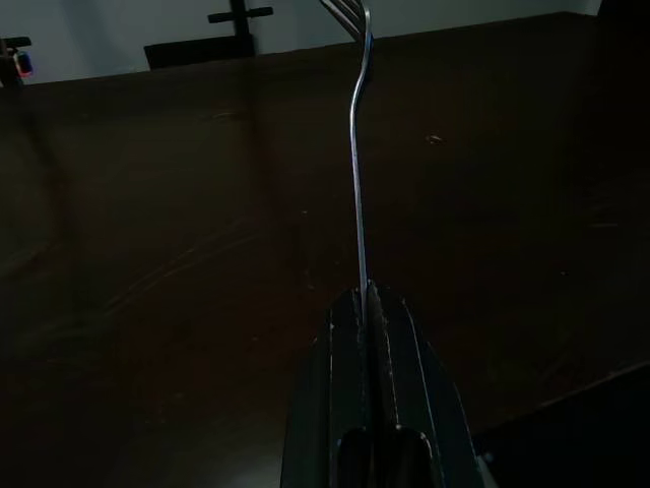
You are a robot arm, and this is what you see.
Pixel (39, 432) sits 17 cm from the camera.
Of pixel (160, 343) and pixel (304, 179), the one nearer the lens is pixel (160, 343).
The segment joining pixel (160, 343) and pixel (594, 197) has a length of 30 cm.
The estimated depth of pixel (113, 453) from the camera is 17 cm.
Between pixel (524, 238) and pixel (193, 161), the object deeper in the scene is pixel (193, 161).
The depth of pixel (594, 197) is 30 cm.
